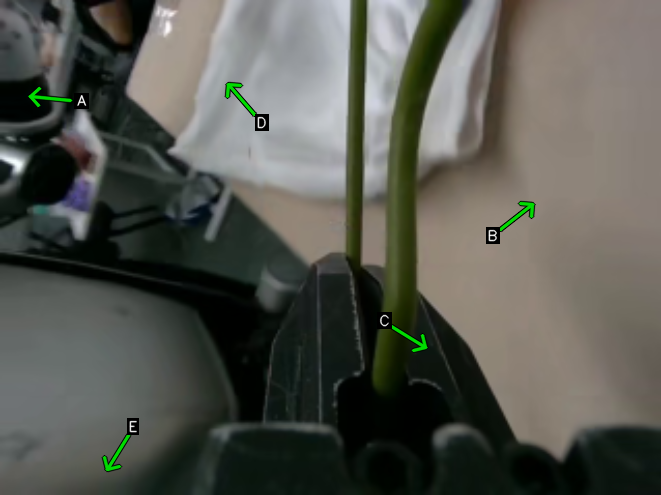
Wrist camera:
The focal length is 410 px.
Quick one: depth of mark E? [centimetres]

Approx. 20.5 cm.

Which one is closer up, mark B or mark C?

Mark C.

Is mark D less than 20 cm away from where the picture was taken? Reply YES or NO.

NO.

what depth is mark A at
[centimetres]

Approx. 36.6 cm.

